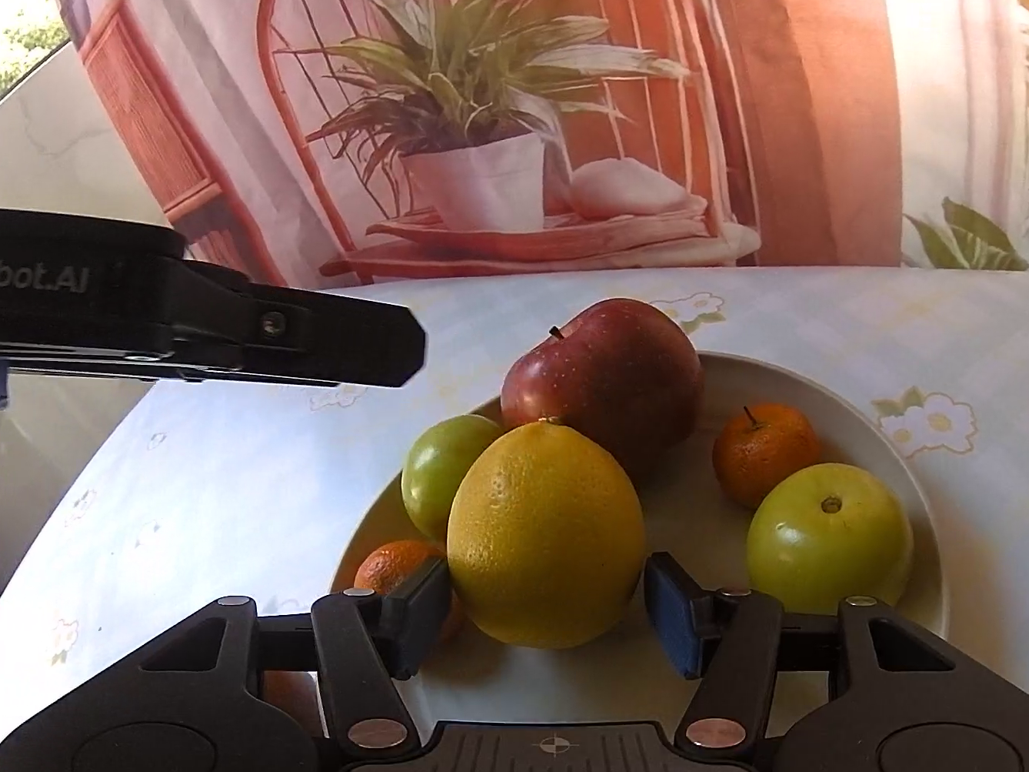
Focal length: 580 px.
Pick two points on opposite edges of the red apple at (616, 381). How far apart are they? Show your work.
Physical size ≈ 5.8 cm
Endpoints: (535, 347), (697, 415)
Size in the image = √((697 - 535)² + (415 - 347)²) = 176 px
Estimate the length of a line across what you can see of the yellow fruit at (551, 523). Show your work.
Physical size ≈ 5.2 cm
Endpoints: (507, 642), (584, 437)
Size in the image = √((584 - 507)² + (642 - 437)²) = 219 px
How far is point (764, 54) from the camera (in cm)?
28.7
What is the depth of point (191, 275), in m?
0.077
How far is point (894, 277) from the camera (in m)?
0.259
